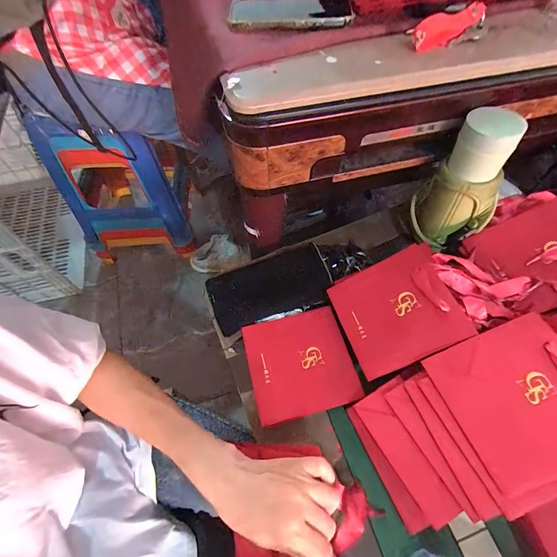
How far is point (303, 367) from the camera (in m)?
0.432
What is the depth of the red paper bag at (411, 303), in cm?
41.6
